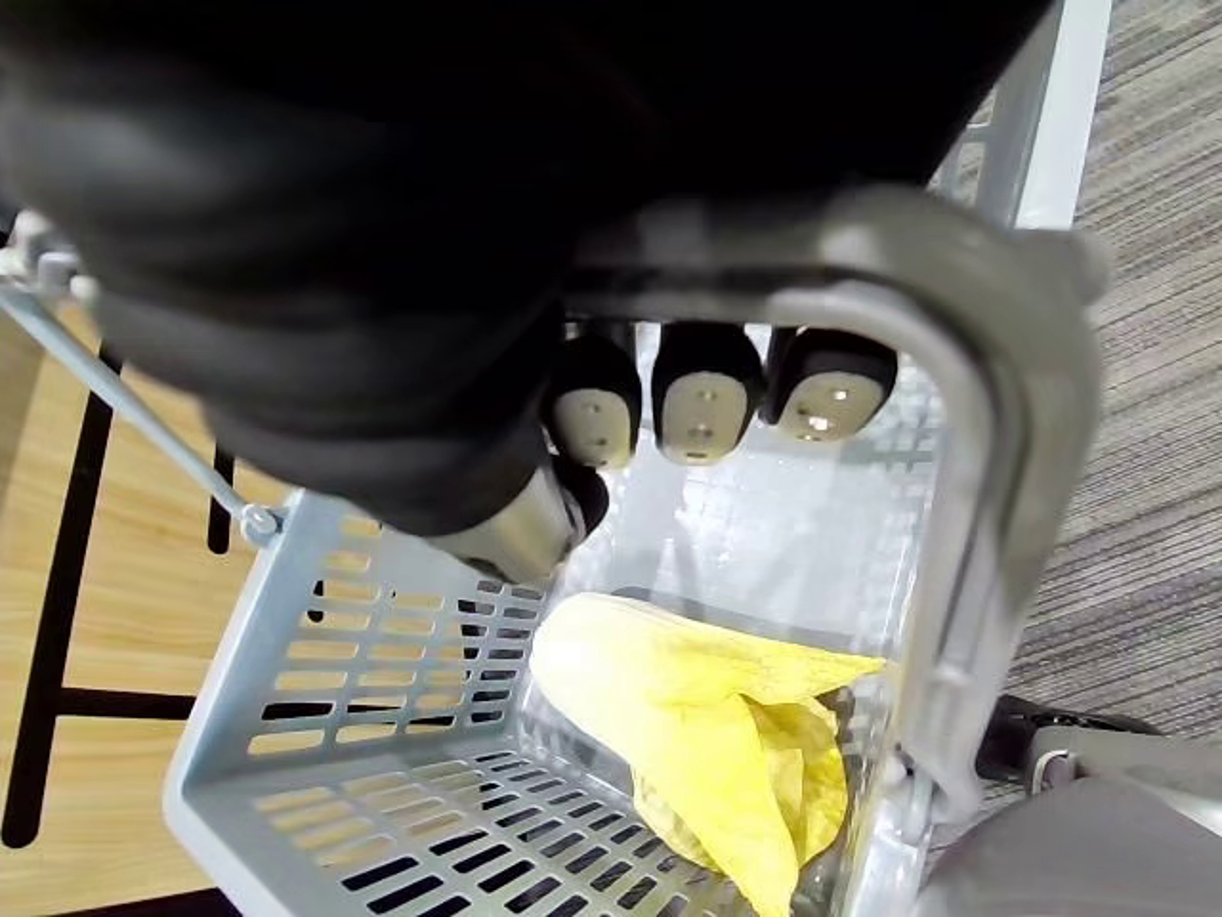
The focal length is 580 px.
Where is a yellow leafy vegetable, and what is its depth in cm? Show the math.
Location: (715, 717)
Endpoints: (581, 729), (846, 794)
Apparent size = sqrt((846 - 581)^2 + (794 - 729)^2) = 273 px
Actual size ≈ 14.8 cm
Depth = focal length * actual size / apparent size = 580 * 14.8 / 273 = 31.4 cm
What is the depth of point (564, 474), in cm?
10.7
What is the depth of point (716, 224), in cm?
6.2
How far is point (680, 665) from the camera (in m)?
0.335
